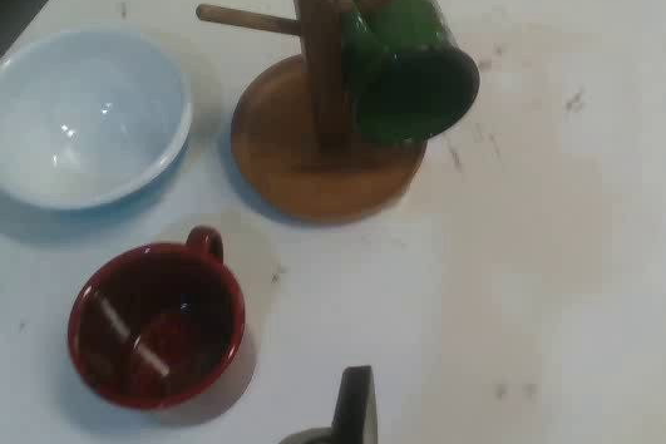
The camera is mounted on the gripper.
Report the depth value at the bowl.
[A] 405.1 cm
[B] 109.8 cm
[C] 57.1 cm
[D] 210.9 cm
C
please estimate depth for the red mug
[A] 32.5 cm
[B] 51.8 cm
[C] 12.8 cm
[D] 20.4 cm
B
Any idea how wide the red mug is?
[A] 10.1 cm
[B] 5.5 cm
A
